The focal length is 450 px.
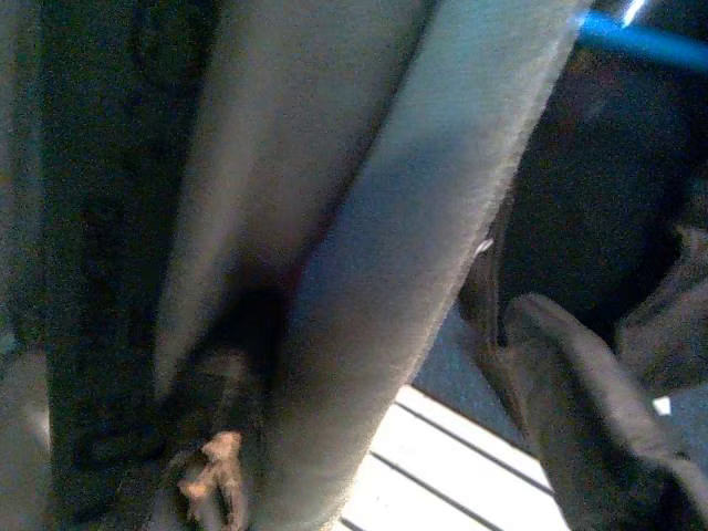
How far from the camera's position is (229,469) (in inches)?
2.47

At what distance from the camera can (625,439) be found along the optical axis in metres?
0.064

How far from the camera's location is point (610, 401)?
69mm

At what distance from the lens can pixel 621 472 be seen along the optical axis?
0.204ft
